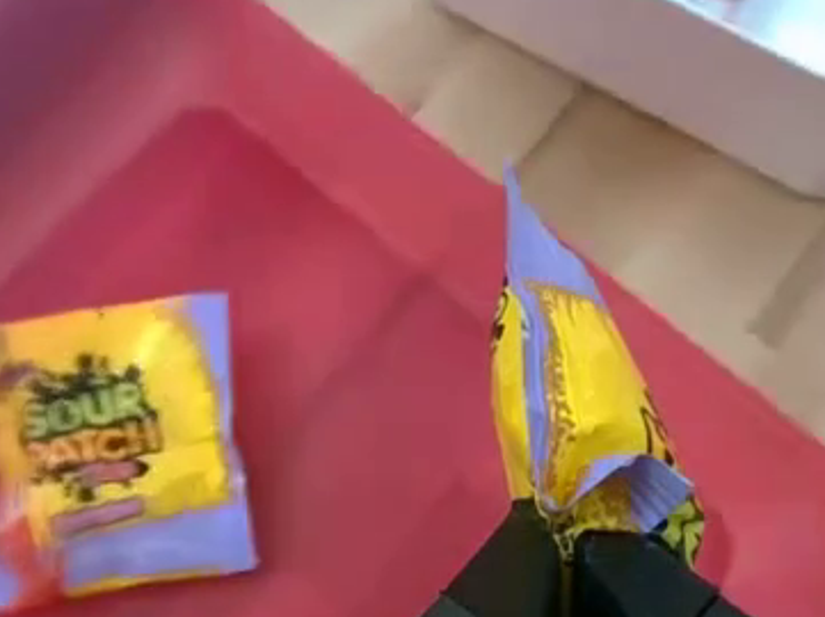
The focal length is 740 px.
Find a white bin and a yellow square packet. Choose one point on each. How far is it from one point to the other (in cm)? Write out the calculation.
White bin: pixel (812, 74), depth ≈ 19.7 cm
Yellow square packet: pixel (122, 517), depth ≈ 20.9 cm
Offset across the image ≈ 22.6 cm
Depth offset = 20.9 - 19.7 = 1.2 cm
Distance = sqrt(offset across the image^2 + depth offset^2) = sqrt(22.6^2 + 1.2^2) = 22.6 cm
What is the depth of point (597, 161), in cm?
25.2
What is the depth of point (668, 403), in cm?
23.7
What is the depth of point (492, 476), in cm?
22.8
